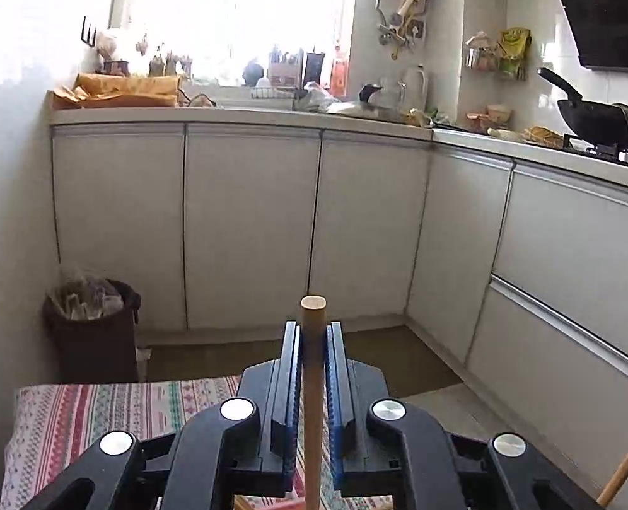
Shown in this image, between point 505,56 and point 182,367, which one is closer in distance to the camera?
point 182,367

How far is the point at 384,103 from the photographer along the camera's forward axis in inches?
54.90

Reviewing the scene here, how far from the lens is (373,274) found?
1364 mm

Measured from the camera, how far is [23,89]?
25.39 inches

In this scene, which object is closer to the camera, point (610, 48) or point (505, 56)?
point (610, 48)

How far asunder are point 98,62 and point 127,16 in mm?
276

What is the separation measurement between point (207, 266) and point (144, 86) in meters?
0.612

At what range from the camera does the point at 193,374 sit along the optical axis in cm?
112.4

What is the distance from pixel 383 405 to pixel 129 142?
1.075 m

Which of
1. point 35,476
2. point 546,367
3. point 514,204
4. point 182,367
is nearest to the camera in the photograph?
point 35,476

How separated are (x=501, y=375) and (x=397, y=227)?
612mm

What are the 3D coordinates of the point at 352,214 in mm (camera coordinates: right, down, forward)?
(125, -130, 1251)

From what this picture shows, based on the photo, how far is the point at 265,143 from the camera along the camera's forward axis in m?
1.083

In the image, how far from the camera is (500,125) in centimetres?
149.2

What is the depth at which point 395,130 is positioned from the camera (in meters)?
1.186

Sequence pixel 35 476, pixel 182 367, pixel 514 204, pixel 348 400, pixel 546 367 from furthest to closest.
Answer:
pixel 182 367
pixel 514 204
pixel 546 367
pixel 35 476
pixel 348 400

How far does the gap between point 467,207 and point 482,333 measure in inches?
14.95

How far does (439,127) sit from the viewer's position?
1322 millimetres

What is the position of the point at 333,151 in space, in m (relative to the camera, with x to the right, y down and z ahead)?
(0.059, -0.315, 1.158)

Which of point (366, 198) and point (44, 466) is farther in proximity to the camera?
point (366, 198)

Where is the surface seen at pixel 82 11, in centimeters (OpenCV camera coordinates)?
(-78.7, -81.2, 94.9)

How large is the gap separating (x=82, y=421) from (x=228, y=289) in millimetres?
739

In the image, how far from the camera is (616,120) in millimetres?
731
